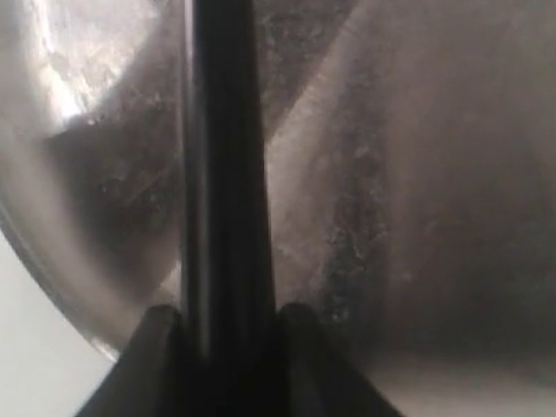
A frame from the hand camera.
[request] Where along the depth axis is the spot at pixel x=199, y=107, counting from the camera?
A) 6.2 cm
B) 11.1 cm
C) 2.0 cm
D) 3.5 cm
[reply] B
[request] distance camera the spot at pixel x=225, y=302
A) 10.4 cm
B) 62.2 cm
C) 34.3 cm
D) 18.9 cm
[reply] A
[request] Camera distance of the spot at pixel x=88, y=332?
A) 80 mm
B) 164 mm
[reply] B
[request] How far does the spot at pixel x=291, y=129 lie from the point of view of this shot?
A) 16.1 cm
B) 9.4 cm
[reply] A
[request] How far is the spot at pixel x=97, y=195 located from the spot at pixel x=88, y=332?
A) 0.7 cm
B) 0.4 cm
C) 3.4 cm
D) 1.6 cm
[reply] C
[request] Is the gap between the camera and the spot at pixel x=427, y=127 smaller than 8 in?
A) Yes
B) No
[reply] A
